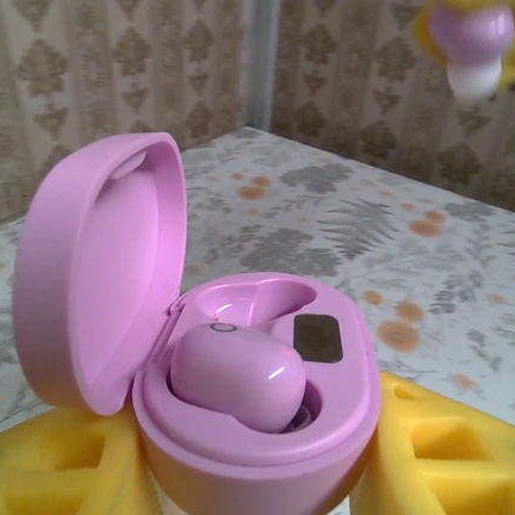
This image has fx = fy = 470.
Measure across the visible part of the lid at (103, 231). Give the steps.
Actual size ≈ 4.0 cm
Endpoints: (78, 407), (117, 136)
Size in the image = √((117 - 78)² + (407 - 136)²) = 274 px
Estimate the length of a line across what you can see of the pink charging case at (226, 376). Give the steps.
Actual size ≈ 5.8 cm
Endpoints: (32, 201), (350, 488)
Size in the image = √((350 - 32)² + (488 - 201)²) = 428 px
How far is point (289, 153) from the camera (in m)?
0.791
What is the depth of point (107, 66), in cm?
64.5
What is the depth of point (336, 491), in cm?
6.4
